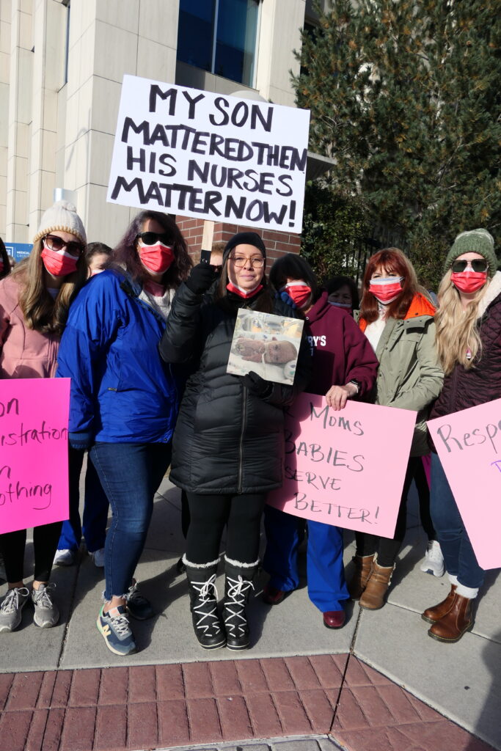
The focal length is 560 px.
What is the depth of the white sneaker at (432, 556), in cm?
388.3
